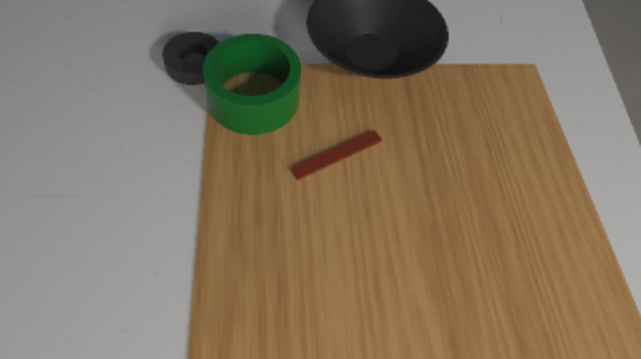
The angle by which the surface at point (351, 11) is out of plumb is 49 degrees.
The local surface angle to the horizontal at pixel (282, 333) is 0 degrees.
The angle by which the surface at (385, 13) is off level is 40 degrees.
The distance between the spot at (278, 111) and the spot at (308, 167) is 6.4cm.
